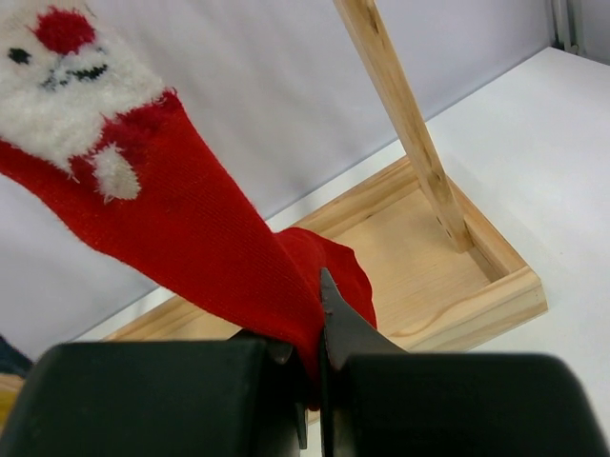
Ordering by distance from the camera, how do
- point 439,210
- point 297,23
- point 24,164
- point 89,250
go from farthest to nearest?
point 89,250 > point 297,23 > point 439,210 > point 24,164

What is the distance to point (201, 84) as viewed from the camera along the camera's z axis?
525 millimetres

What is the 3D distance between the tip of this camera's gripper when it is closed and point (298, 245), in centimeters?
1.4

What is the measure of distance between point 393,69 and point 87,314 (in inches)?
30.05

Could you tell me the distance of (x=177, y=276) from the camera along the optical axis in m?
0.075

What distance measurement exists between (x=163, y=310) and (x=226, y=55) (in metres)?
0.377

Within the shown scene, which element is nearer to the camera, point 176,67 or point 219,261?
point 219,261

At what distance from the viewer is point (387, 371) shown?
3.3 centimetres

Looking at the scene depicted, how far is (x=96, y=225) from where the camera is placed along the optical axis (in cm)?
7.0

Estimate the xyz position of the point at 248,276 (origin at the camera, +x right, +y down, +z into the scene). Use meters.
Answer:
(-0.013, 0.010, 0.079)

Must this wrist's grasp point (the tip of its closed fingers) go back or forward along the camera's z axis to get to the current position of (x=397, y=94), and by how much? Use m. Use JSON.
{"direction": "forward", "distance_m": 0.124}

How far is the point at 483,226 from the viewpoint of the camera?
13.52 inches

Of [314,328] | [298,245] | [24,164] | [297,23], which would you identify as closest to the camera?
[24,164]

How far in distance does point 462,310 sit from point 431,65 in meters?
0.418

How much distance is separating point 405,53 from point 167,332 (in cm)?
55.8

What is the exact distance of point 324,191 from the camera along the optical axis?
615mm

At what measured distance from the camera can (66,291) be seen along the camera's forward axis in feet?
2.315

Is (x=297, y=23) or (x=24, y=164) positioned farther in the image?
(x=297, y=23)

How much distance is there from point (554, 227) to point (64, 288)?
792 millimetres

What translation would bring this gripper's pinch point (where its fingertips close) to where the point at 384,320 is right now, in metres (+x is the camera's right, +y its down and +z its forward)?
(0.078, 0.077, 0.242)

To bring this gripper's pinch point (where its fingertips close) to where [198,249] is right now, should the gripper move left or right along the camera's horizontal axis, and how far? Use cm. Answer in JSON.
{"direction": "left", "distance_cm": 2.3}

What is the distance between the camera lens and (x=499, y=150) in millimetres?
465

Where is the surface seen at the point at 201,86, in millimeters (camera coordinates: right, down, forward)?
(-154, -204, 527)

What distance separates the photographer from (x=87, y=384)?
33mm

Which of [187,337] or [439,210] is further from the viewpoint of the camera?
[187,337]

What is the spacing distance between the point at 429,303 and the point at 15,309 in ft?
2.523

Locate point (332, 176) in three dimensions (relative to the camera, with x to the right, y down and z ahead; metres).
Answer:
(0.039, -0.092, 0.656)
